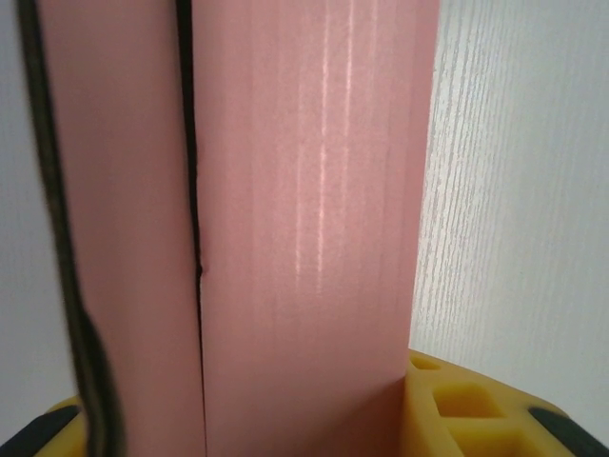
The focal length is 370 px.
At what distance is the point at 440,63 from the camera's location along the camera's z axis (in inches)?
6.63

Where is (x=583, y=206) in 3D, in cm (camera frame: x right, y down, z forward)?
(14.2, -1.1, 18.5)

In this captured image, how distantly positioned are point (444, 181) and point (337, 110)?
0.131m

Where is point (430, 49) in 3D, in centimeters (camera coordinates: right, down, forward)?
(2.1, -3.0, 6.1)

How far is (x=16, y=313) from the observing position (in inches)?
6.47

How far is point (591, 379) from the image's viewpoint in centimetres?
20.0

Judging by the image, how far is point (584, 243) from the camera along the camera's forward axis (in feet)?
0.618

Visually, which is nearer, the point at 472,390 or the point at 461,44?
the point at 472,390

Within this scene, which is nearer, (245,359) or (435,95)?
(245,359)

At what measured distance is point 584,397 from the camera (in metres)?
0.201

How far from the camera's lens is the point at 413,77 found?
2.43 inches

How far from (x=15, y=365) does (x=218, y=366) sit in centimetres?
15.9

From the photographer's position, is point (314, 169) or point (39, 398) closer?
point (314, 169)

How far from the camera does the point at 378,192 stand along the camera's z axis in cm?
6.5

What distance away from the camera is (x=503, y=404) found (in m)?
0.065

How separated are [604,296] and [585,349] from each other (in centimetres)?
3.0

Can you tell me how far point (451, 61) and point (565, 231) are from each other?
0.103 metres

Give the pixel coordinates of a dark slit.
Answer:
(192, 181)
